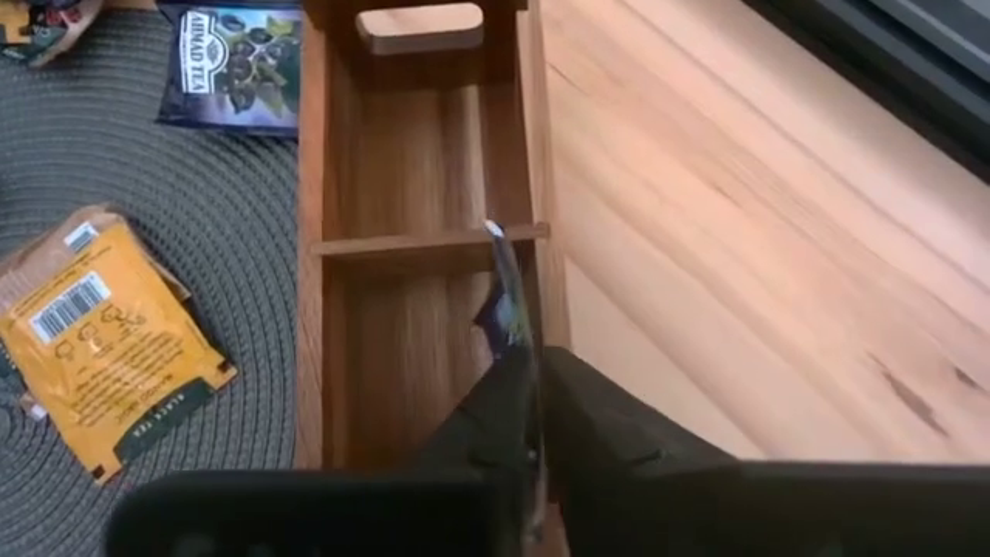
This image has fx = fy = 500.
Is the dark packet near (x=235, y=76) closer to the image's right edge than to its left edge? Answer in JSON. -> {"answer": "no"}
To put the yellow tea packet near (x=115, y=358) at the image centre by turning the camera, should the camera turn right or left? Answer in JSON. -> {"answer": "left"}
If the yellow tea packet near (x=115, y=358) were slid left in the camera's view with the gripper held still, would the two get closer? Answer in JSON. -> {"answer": "no"}
